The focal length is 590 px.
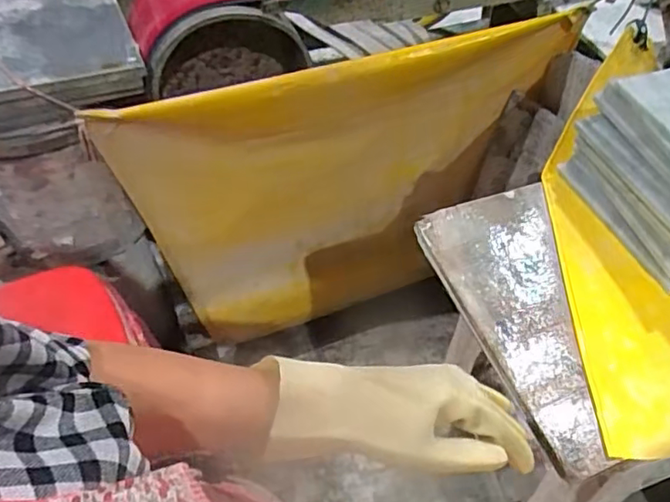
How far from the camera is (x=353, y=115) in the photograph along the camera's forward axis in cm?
103.3

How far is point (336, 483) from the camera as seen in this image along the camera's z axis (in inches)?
48.49

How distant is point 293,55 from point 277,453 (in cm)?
81.6

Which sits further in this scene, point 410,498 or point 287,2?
point 410,498

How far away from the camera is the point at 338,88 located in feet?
3.187

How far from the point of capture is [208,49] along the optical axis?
1.020 m

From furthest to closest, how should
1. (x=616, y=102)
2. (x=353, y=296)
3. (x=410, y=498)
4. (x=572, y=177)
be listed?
(x=353, y=296)
(x=410, y=498)
(x=572, y=177)
(x=616, y=102)

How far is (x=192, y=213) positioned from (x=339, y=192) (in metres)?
0.276

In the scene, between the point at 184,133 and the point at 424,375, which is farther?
the point at 184,133

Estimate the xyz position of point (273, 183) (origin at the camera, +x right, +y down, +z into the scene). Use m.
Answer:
(-0.109, -0.126, 1.106)

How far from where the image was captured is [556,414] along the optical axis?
49.1 centimetres

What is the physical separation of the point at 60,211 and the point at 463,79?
2.381ft

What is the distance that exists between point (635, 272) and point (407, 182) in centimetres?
65.1

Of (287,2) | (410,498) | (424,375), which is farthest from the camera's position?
(410,498)

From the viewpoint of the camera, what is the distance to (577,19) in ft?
3.141

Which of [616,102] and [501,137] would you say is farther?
[501,137]

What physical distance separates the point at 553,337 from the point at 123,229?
2.855 feet

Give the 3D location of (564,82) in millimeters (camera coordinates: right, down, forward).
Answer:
(434, -318, 1059)

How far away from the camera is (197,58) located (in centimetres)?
106.0

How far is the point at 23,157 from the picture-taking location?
94.5cm

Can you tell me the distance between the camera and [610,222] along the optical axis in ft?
2.073

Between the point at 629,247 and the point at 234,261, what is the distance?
79.4 cm

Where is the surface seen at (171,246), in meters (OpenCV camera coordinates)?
(-0.298, -0.010, 1.142)
